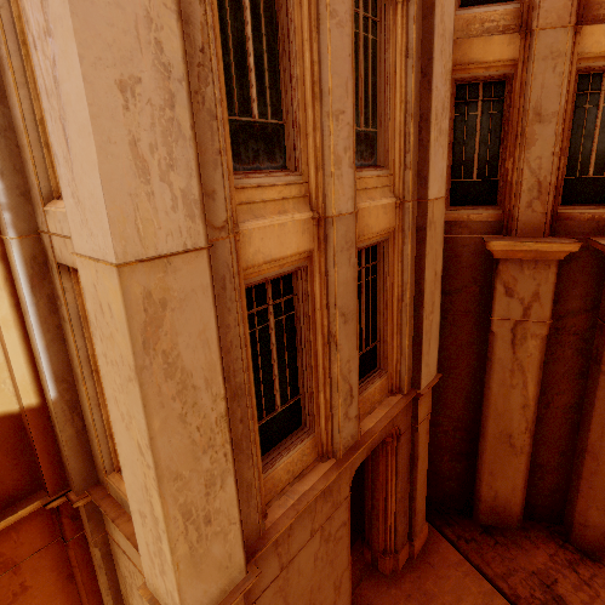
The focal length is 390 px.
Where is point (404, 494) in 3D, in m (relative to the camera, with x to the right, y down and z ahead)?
(2.31, 4.26, 8.88)

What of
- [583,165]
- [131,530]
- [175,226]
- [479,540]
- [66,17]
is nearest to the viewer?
[66,17]

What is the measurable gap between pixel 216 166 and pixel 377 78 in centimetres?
391

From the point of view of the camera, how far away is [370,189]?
6085mm

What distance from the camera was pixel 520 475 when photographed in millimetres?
9502

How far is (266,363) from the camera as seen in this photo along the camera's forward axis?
5327 mm

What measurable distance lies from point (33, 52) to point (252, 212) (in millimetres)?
2234

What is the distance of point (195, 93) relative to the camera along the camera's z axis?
3341 millimetres

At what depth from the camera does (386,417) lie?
7.24 metres

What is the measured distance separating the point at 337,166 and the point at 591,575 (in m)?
10.8

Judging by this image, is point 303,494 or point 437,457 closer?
point 303,494

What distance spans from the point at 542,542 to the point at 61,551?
10.4m

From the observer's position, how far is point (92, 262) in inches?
128

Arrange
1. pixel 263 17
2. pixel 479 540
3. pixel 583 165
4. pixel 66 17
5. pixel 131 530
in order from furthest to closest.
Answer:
pixel 479 540 > pixel 583 165 > pixel 131 530 > pixel 263 17 > pixel 66 17

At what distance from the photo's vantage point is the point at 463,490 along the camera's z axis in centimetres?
1055

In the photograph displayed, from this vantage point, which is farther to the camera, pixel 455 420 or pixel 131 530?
pixel 455 420

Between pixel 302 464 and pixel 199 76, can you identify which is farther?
pixel 302 464

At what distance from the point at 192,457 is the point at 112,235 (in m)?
2.20

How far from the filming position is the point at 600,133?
7190mm

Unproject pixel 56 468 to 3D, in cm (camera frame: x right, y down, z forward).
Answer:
(-360, 242, 610)

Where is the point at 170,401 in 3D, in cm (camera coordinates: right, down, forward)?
(-114, 86, 353)

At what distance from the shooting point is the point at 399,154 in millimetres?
6367

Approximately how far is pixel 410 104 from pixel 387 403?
5.44 meters
